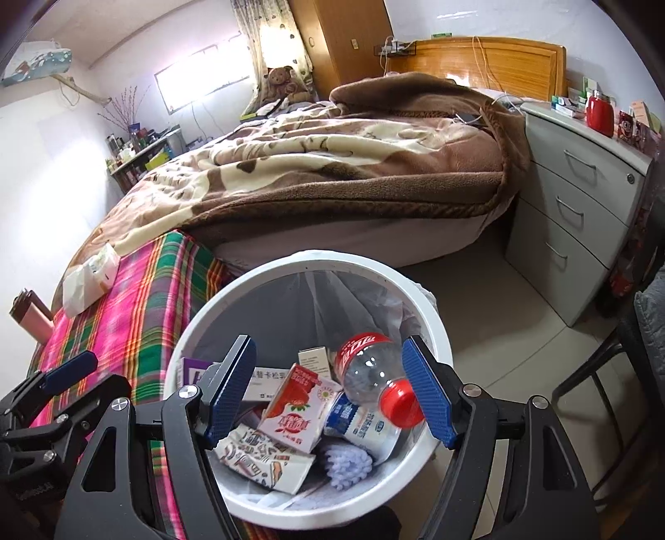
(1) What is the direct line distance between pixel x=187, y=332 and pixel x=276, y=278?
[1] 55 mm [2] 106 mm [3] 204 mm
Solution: [2]
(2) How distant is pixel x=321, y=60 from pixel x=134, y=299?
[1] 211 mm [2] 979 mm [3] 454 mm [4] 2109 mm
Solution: [4]
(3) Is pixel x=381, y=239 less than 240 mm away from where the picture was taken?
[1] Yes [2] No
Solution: [2]
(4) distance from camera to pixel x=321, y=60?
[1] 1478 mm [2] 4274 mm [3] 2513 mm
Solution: [1]
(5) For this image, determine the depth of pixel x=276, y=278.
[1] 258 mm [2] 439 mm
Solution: [1]
